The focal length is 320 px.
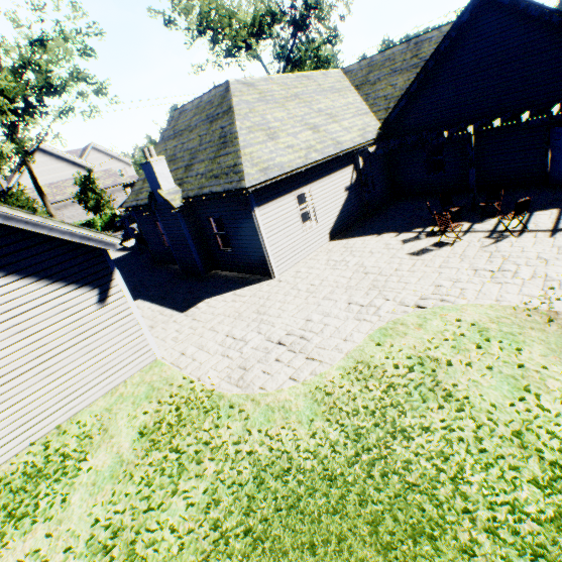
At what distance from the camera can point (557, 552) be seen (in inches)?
129

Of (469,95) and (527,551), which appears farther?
(469,95)

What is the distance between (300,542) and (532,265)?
8.21 meters

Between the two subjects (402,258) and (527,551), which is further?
(402,258)

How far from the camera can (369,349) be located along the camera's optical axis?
698cm

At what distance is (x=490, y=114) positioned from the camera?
13289 millimetres

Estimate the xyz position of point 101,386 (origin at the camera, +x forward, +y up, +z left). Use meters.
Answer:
(8.24, -2.61, 4.42)

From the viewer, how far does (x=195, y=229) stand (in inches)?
555

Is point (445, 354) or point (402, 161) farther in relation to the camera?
point (402, 161)

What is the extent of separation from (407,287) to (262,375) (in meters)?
4.65

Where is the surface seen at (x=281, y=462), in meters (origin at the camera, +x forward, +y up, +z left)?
(5.19, -2.85, -0.01)

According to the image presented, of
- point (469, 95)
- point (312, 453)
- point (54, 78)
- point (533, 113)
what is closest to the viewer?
point (312, 453)

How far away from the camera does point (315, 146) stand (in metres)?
13.4

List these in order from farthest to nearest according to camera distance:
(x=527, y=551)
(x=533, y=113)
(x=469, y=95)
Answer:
(x=469, y=95) > (x=533, y=113) > (x=527, y=551)

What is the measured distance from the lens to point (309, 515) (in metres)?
4.33

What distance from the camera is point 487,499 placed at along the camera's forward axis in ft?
12.8

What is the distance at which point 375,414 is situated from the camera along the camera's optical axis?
5472mm

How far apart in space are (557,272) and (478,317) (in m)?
2.59

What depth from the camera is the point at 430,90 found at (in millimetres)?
14346

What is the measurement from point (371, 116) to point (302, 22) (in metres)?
20.9

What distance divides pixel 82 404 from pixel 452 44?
60.1ft

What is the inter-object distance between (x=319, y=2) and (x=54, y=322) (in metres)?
36.8

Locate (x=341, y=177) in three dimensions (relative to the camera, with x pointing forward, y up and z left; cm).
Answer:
(1437, 472, -276)
